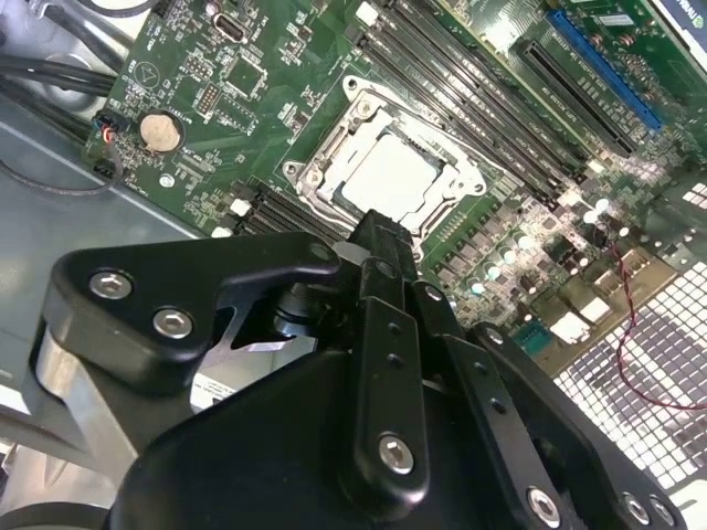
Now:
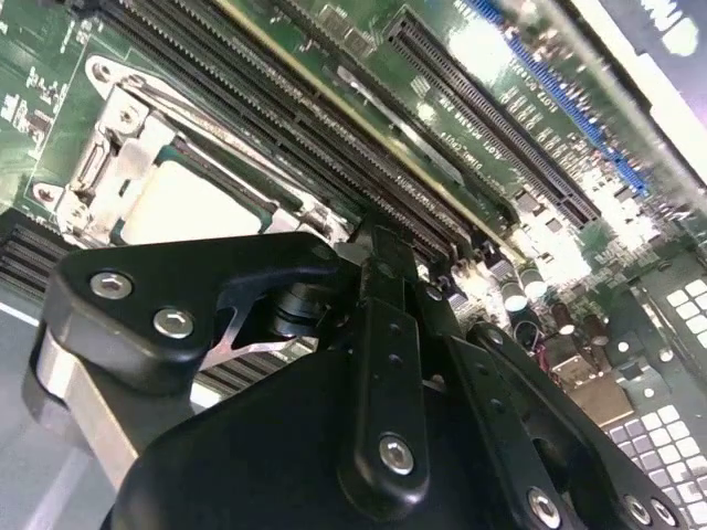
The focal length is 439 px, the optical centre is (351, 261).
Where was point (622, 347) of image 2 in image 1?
[657, 244]
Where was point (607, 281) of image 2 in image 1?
[641, 199]
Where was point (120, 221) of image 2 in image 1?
[343, 182]
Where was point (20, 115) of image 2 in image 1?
[290, 115]
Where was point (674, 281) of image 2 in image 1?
[683, 189]
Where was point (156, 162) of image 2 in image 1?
[377, 138]
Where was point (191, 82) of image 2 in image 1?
[405, 86]
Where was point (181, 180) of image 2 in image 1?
[391, 148]
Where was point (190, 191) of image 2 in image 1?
[395, 155]
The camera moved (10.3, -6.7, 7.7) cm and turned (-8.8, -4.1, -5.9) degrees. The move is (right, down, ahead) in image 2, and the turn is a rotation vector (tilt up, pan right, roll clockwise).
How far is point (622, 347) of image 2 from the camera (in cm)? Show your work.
In image 1: (657, 244)
Lens distortion: small
Corrected for the turn = (657, 244) rotated by (8.8, 4.1, 5.9) degrees = (714, 209)
Disparity in y = 209 - 347 = -138 px
Pixels from centre = 209 - 261 = -52 px
Depth = (focal length × move down - pixels from centre × move ahead) / disparity = (439 × (-6.7) - (-52) × 7.7) / (-138) = (-2941.3 - (-400.4)) / (-138) = -2540.9 / (-138) = 18.4 cm
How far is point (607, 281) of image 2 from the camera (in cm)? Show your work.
In image 1: (641, 199)
Lens distortion: small
Corrected for the turn = (641, 199) rotated by (8.8, 4.1, 5.9) degrees = (707, 158)
Disparity in y = 158 - 281 = -123 px
Pixels from centre = 158 - 261 = -103 px
Depth = (focal length × move down - pixels from centre × move ahead) / disparity = (439 × (-6.7) - (-103) × 7.7) / (-123) = (-2941.3 - (-793.1)) / (-123) = -2148.2 / (-123) = 17.5 cm
